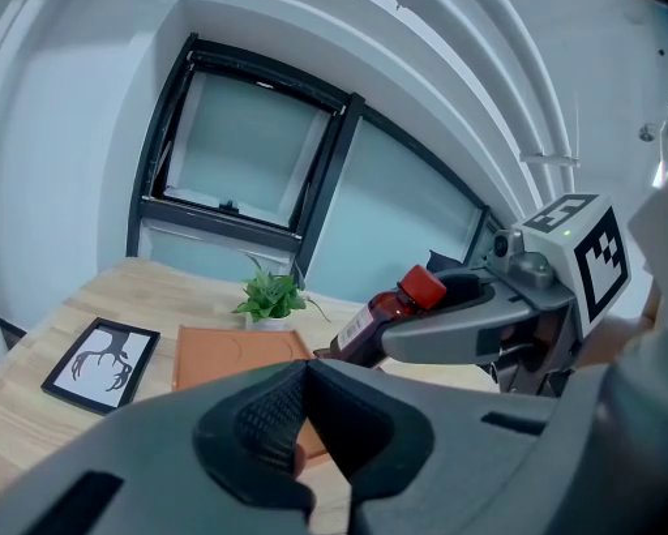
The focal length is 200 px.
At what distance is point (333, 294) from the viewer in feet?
4.60

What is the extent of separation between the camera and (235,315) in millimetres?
496

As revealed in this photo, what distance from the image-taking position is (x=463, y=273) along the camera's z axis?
0.552ft

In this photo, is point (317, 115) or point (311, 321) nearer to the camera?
point (311, 321)

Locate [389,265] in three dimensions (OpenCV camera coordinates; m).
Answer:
(0.428, -0.015, 1.525)

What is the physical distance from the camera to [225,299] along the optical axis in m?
0.55

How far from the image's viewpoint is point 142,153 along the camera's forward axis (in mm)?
557

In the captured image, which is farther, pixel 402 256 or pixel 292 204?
pixel 402 256

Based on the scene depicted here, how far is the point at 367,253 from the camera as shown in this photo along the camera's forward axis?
1.39 meters

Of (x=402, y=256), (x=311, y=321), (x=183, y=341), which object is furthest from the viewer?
(x=402, y=256)

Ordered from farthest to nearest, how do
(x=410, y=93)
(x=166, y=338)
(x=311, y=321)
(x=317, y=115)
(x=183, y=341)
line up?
(x=317, y=115) > (x=410, y=93) > (x=311, y=321) > (x=166, y=338) > (x=183, y=341)

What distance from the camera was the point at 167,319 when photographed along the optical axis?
0.36 m

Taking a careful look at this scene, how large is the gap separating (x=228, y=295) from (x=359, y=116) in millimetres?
1103

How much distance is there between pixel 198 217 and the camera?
0.81 meters

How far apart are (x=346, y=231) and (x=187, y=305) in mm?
1004

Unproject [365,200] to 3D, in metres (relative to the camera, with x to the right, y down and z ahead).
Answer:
(0.211, -0.428, 1.237)

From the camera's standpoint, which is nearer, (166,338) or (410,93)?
(166,338)

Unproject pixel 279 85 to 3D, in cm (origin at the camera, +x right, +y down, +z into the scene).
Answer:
(-23.1, -89.7, 73.4)

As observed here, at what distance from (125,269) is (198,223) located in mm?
456

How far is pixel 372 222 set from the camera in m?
1.32

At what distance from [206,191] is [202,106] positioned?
48.0cm

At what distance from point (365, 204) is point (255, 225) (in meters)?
0.71

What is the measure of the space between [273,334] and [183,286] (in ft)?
1.22
